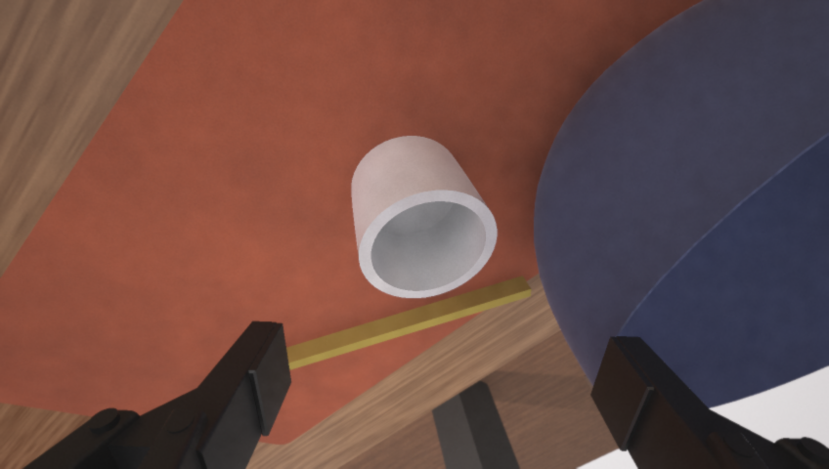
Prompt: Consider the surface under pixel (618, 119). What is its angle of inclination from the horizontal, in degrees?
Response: 77

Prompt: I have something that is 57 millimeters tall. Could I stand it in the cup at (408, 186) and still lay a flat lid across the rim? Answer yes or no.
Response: no

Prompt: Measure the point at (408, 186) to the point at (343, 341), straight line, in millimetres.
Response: 145

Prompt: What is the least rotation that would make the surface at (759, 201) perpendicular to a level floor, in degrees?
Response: 29

